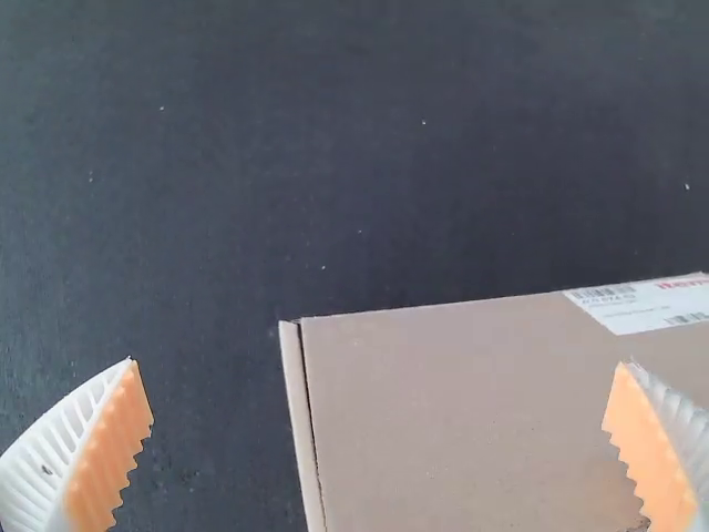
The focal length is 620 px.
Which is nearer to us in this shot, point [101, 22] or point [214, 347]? Point [214, 347]
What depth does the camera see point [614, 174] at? 0.342 m
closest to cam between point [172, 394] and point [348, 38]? Point [172, 394]
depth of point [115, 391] 0.113 m
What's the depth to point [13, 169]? 0.309 m
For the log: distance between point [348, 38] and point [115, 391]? 0.306 m
